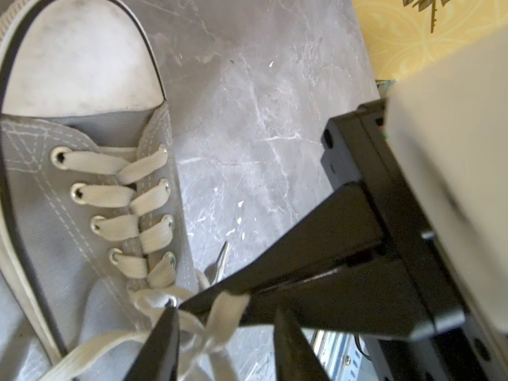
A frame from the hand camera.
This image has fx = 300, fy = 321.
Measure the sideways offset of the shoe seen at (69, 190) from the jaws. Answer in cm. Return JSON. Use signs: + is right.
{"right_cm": -6.5}
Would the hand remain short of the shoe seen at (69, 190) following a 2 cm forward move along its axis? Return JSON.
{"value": true}
